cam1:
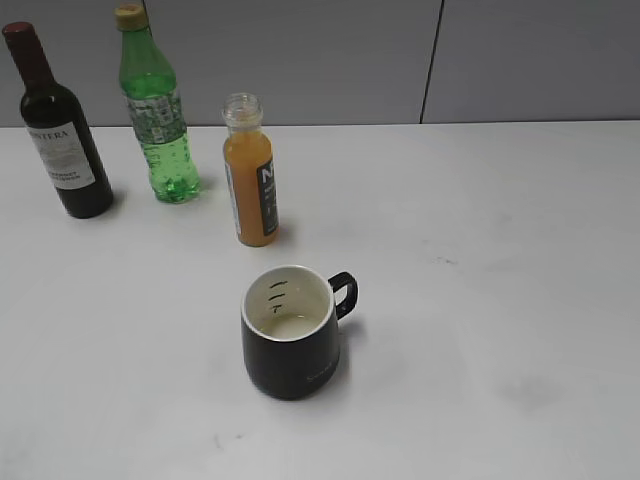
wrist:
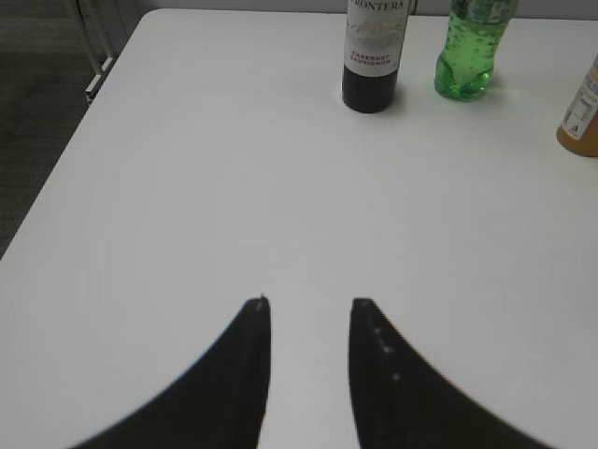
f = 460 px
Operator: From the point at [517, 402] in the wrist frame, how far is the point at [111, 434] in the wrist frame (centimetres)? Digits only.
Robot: 34.1
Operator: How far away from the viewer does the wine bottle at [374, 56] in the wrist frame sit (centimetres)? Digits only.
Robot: 49.7
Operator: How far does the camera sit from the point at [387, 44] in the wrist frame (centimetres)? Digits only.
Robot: 48.7
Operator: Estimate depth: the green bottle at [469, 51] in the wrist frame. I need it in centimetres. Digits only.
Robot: 52.0
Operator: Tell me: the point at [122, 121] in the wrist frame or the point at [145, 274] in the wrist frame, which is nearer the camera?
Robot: point at [145, 274] in the wrist frame
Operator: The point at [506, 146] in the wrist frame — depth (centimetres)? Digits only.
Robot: 50.4
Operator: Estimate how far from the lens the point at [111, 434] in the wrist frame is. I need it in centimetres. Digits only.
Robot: 6.3
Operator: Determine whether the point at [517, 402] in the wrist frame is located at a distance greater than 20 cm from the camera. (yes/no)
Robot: Yes
